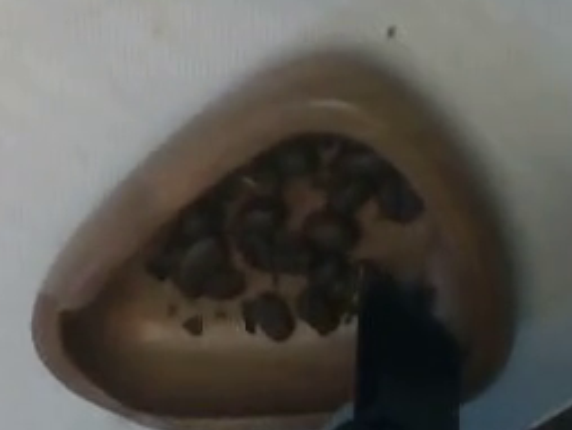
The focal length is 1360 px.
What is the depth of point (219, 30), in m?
0.25
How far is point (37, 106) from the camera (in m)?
0.26
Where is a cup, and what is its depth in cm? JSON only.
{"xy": [136, 343], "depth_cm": 28.6}
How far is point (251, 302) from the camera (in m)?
0.28
